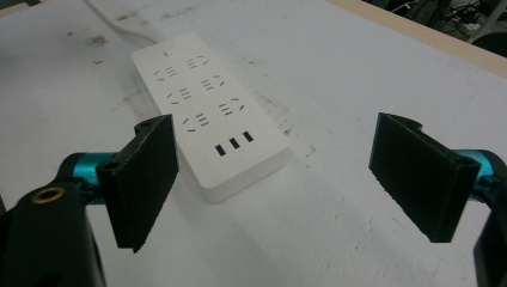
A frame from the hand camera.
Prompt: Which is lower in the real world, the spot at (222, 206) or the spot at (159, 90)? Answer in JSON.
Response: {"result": "spot at (222, 206)"}

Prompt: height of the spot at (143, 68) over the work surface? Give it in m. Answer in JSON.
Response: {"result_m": 0.030}

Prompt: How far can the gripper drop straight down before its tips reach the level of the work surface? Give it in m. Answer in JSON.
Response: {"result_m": 0.117}

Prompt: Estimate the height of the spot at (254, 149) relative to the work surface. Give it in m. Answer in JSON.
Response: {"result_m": 0.030}

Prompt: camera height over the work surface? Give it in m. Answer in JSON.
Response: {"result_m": 0.213}

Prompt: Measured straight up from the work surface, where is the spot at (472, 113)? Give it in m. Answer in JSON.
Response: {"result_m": 0.000}

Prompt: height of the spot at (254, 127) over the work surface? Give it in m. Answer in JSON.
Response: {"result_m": 0.030}

